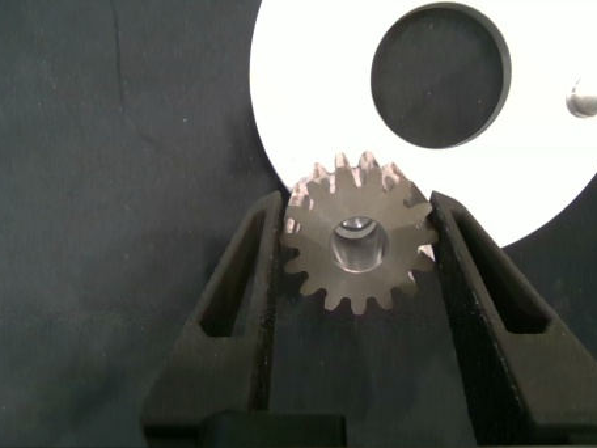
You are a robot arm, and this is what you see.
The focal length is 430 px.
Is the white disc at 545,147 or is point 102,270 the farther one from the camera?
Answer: point 102,270
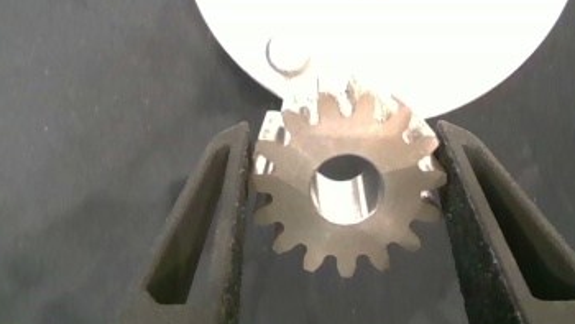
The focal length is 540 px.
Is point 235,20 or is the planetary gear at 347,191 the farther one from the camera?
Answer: point 235,20
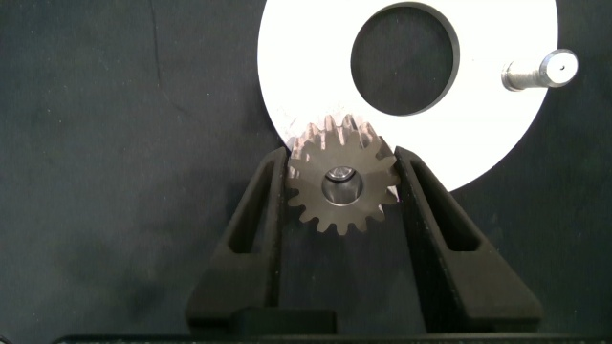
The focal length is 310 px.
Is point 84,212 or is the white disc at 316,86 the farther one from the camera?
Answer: point 84,212
